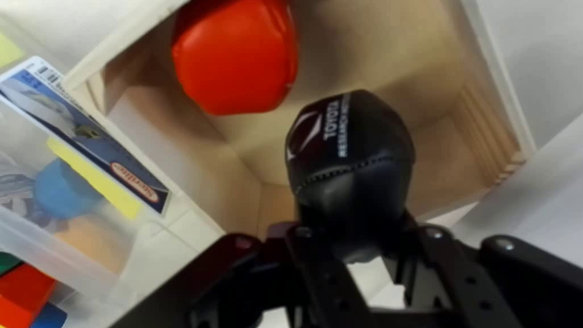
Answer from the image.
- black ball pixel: <355, 149>
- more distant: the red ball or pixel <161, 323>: red ball
